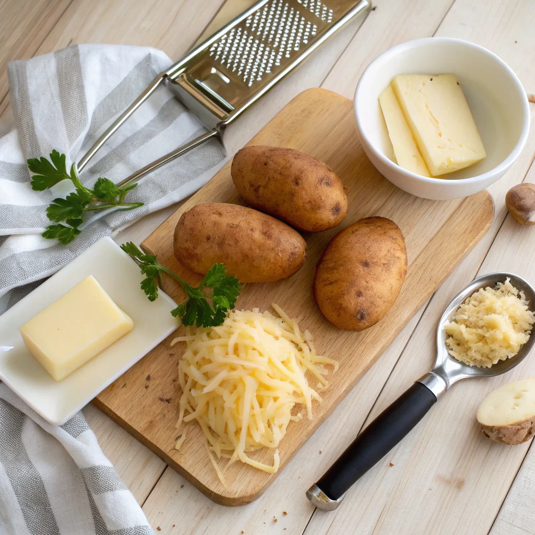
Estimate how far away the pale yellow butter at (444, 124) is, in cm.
97.9
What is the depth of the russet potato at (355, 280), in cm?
94.3
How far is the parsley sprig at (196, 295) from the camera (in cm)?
93.9
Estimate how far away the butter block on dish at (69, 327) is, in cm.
94.0
